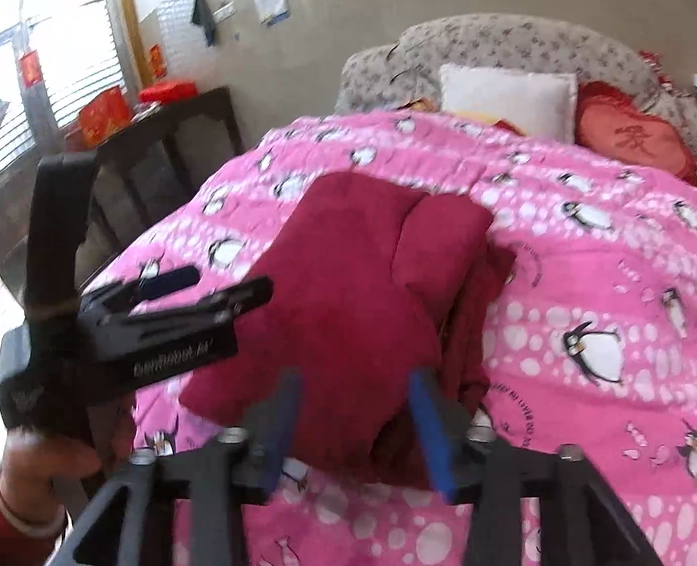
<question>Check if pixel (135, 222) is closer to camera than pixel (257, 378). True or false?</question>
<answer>False</answer>
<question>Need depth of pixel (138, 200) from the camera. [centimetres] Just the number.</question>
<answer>127</answer>
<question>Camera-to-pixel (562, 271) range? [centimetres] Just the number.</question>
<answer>21</answer>
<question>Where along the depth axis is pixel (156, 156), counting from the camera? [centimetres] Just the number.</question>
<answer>200</answer>
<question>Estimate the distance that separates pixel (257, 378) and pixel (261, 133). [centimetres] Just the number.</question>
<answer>184</answer>
